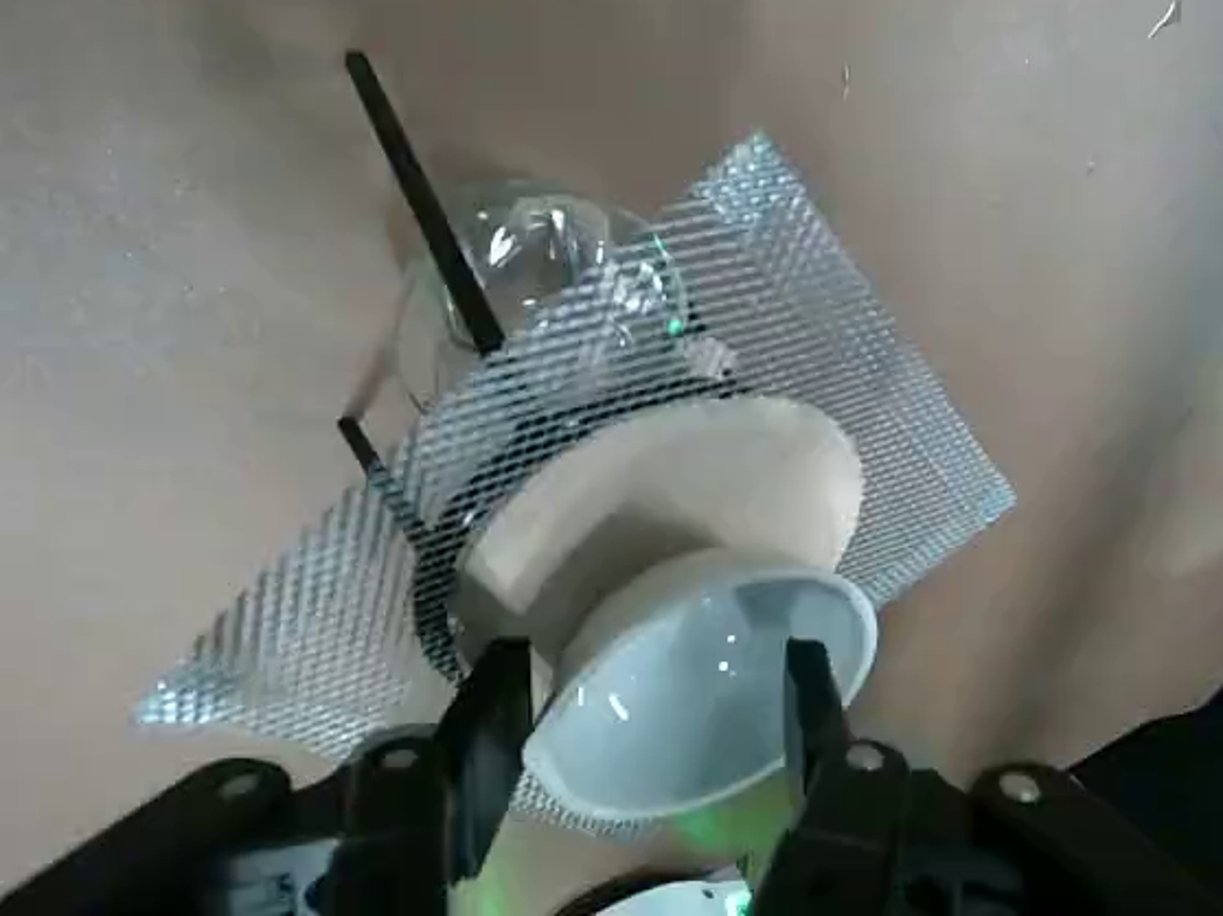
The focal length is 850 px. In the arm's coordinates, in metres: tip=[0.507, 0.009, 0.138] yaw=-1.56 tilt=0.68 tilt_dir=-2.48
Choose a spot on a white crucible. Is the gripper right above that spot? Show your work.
White crucible: at (656, 682)
Where the gripper would land: (660, 677)
Error right in the picture ≈ -0.003 m
Error up in the picture ≈ 0.008 m
Picture right, in the arm's axes = (cos(yaw), sin(yaw)) = (cos(-1.56), sin(-1.56)) = (0.011, -1.000)
Picture up, in the arm's axes = (-sin(yaw), cos(yaw)) = (1.000, 0.011)
Move = error right · picture right + error up · picture up = -0.003 · (0.011, -1.000) + 0.008 · (1.000, 0.011) = (0.008, 0.003) m
Goal = tip + move = (0.507, 0.009) + (0.008, 0.003) = (0.515, 0.012) m
Length of the move = √(0.008² + 0.003²) = 0.009 m
Lined up (within 0.02 m)? 0.009 < 0.02, so yes
